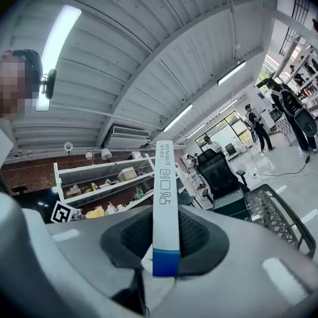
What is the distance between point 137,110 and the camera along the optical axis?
221.8cm

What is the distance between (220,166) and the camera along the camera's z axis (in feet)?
4.284

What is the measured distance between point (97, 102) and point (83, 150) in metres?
1.118

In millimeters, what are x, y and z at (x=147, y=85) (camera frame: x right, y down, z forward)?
(-265, -1547, 1673)

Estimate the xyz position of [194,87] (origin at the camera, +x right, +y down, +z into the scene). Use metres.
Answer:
(1.012, -2.100, 2.234)

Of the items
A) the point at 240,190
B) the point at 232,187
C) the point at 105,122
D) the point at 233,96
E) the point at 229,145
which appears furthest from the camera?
the point at 229,145

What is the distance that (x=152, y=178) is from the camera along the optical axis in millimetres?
3003

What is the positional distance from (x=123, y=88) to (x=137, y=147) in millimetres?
1956

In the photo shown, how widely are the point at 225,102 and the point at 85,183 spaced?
5700mm

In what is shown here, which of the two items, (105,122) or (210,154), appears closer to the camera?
(210,154)

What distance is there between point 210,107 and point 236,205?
4.576 m

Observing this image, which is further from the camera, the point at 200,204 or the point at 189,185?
the point at 189,185

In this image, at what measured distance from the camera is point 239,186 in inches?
39.17

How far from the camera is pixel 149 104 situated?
2.184m

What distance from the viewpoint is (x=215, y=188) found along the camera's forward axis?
1.310 metres

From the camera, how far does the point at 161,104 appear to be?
7.817 ft

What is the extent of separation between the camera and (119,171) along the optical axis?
225.3 centimetres
